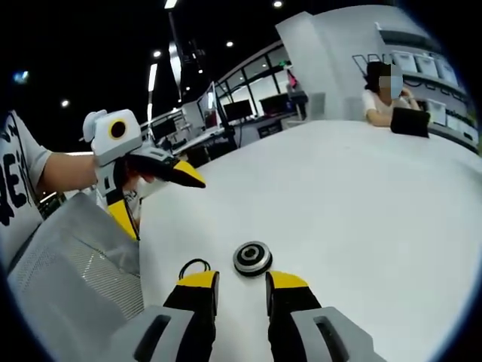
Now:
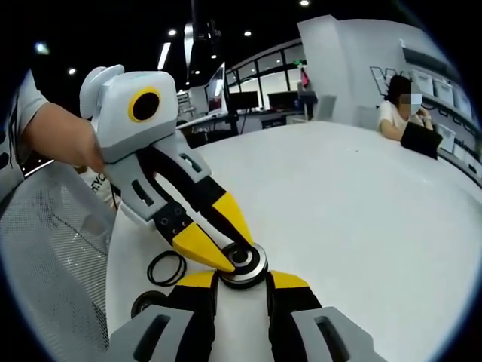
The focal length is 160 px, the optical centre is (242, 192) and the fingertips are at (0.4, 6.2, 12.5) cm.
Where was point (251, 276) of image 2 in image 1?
[260, 266]
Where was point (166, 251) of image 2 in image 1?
[194, 259]
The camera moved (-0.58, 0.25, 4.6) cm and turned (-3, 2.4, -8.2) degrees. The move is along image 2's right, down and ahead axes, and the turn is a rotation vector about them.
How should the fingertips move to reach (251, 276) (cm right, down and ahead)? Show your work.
Same point in image 1: (260, 266)
Lens distortion: too large to triangulate
Estimated depth ≈ 10.9 cm
Right of the camera ≈ 0.7 cm
Down from the camera ≈ 6.4 cm
From the fingertips = (right, down, depth) - fingertips = (0.7, 6.4, 10.9) - (0.4, 6.2, 12.5) = (0.3, 0.2, -1.6) cm
Is that point where the fingertips would close? yes
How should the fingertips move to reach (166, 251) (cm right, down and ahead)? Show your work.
Same point in image 1: (194, 259)
Lens distortion: large, but it mostly cancels out here
Without the rotation = (194, 259) rotated by (3, -2.4, 8.2) degrees = (179, 242)
Shift in x = 179 - 166 = 13 px
Pixels from centre = 179 - 242 = -63 px
Depth = (focal length × move right - pixels from centre × move ahead) / shift = (160 × (-0.58) - (-63) × 4.6) / 13 = (-92.8 - (-289.8)) / 13 = 197 / 13 = 15.2 cm
Right of the camera ≈ -8.3 cm
Down from the camera ≈ 6.4 cm
From the fingertips = (right, down, depth) - fingertips = (-8.3, 6.4, 15.2) - (0.4, 6.2, 12.5) = (-8.7, 0.2, 2.7) cm
Is that point where the fingertips would close? no
